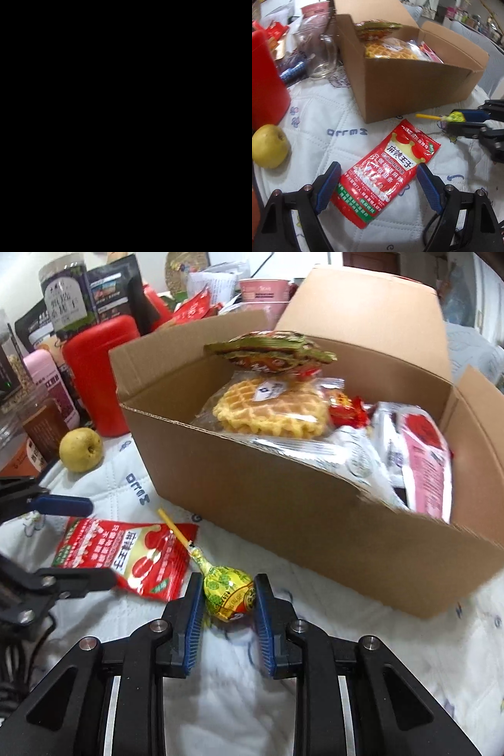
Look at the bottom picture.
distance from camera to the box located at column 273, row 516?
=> About 0.115 metres
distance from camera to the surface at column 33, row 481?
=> About 0.144 metres
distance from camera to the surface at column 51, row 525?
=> About 0.169 metres
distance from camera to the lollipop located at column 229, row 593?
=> About 0.098 metres
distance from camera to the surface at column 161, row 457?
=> About 0.133 metres
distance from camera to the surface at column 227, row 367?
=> About 0.204 metres
